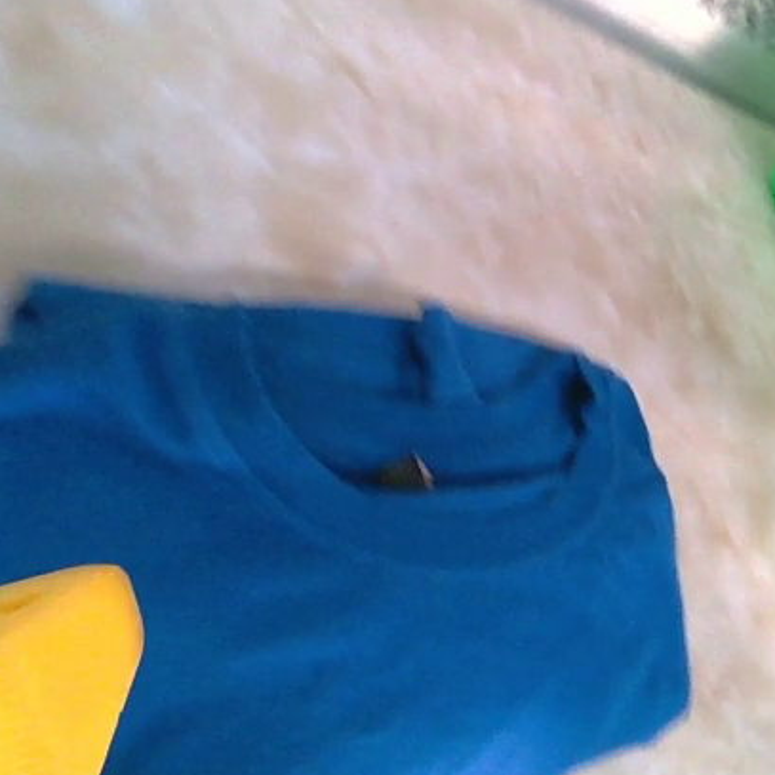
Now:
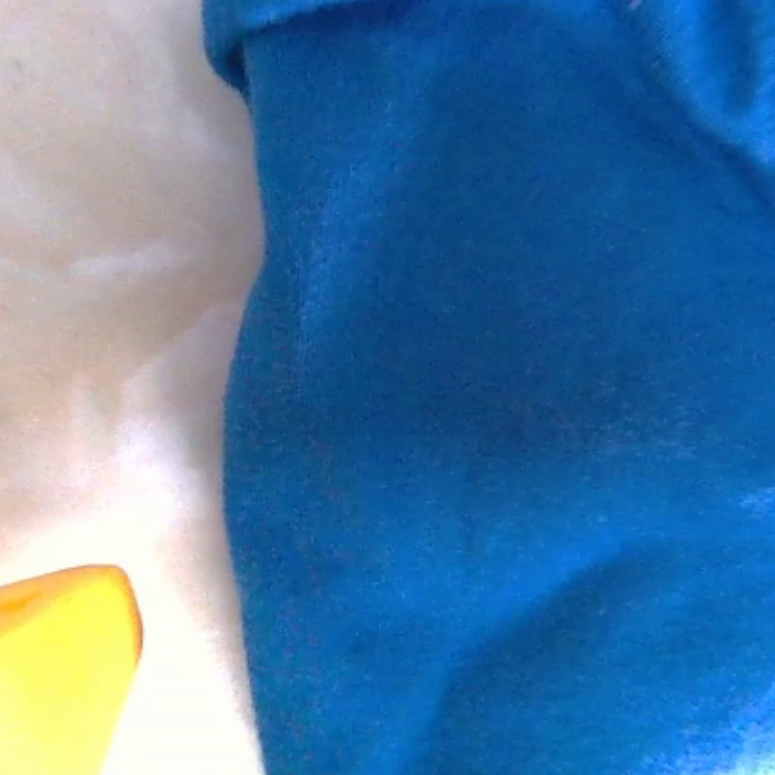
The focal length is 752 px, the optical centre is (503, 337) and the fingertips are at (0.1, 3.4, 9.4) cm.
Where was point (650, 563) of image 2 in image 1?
[174, 722]
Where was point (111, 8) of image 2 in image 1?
out of view
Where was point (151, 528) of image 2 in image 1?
out of view
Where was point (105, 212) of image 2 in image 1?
out of view
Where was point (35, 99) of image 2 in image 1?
out of view
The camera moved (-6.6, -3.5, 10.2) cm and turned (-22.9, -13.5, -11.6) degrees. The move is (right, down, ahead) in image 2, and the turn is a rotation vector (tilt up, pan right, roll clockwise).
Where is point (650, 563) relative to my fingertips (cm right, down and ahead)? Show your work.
In image 1: (174, 722)
Lens distortion: small
With the camera's turn undone = (174, 722) rotated by (22.9, 13.5, 11.6) degrees = (359, 335)
Parallax in x = 359 − 650 = -291 px
Pixels from centre = 359 − 503 = -144 px
Depth = (focal length × move right − pixels from centre × move ahead) ÷ parallax = (752 × (-6.6) − (-144) × 10.2) ÷ (-291) = (-4963.2 − (-1468.8)) ÷ (-291) = -3494.4 ÷ (-291) = 12.0 cm
Right of the camera = (x − centre x) × depth ÷ focal length = (650 − 503) × 12.0 ÷ 752 = 2.3 cm
Down from the camera = (y − centre y) × depth ÷ focal length = (563 − 337) × 12.0 ÷ 752 = 3.6 cm
Offset = (right, down, depth) − fingertips = (2.3, 3.6, 12.0) − (0.1, 3.4, 9.4) = (2.2, 0.2, 2.6) cm
Would closing now pinch that exact spot? no
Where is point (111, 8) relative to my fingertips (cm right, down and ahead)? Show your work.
In image 1: out of view, so can't triangulate
Depth ≈ 10.5 cm
Right of the camera ≈ -5.6 cm
Down from the camera ≈ -4.7 cm
Offset = (right, down, depth) − fingertips = (-5.6, -4.7, 10.5) − (0.1, 3.4, 9.4) = (-5.7, -8.1, 1.1) cm
Would closing now pinch that exact spot? no
